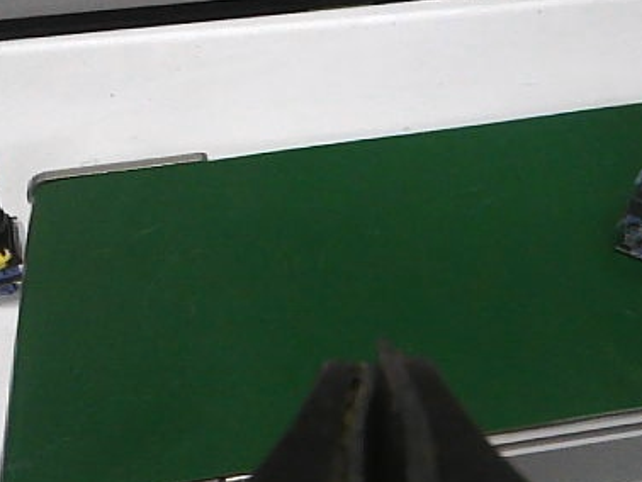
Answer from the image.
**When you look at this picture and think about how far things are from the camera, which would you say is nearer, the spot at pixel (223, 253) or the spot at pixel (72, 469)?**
spot at pixel (72, 469)

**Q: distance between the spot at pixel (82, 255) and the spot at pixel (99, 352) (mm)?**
48

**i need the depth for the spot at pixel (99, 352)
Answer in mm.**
324

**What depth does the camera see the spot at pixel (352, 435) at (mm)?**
95

